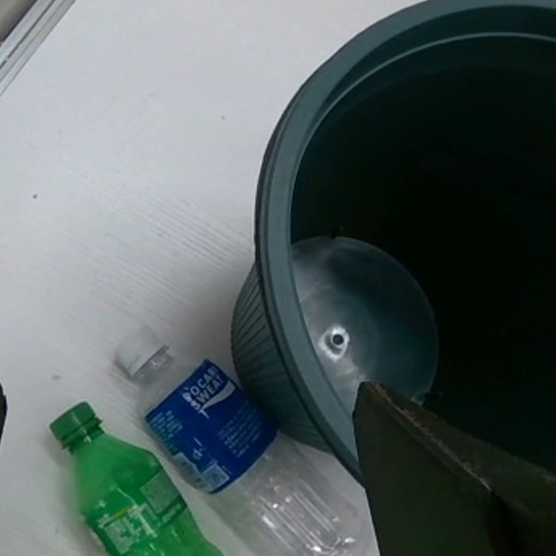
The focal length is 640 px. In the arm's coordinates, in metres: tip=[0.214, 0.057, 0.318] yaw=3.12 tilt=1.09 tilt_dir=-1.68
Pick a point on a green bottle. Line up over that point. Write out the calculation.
Green bottle: pixel (147, 526)
Spot straight below the gripper: (120, 431)
Error right in the image ≈ 0.016 m
Error up in the image ≈ -0.059 m
Image right, in the arm's axes = (cos(yaw), sin(yaw)) = (cos(3.12), sin(3.12)) = (-1.000, 0.022)
Image up, in the arm's axes = (-sin(yaw), cos(yaw)) = (-0.022, -1.000)
Move = error right · image right + error up · image up = 0.016 · (-1.000, 0.022) + (-0.059) · (-0.022, -1.000) = (-0.015, 0.059) m
New position = tip + move = (0.214, 0.057) + (-0.015, 0.059) = (0.199, 0.116) m
Distance to move = √((-0.015)² + 0.059²) = 0.061 m
Lined up before the move (within 0.02 m)? 0.061 ≥ 0.02, so no
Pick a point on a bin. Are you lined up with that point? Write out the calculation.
Bin: pixel (278, 172)
Spot straight below the gripper: (120, 431)
Error right in the image ≈ 0.045 m
Error up in the image ≈ 0.087 m
Image right, in the arm's axes = (cos(yaw), sin(yaw)) = (cos(3.12), sin(3.12)) = (-1.000, 0.022)
Image up, in the arm's axes = (-sin(yaw), cos(yaw)) = (-0.022, -1.000)
Move = error right · image right + error up · image up = 0.045 · (-1.000, 0.022) + 0.087 · (-0.022, -1.000) = (-0.047, -0.086) m
New position = tip + move = (0.214, 0.057) + (-0.047, -0.086) = (0.167, -0.029) m
Distance to move = √((-0.047)² + (-0.086)²) = 0.098 m
Lined up (within 0.02 m)? 0.098 ≥ 0.02, so no
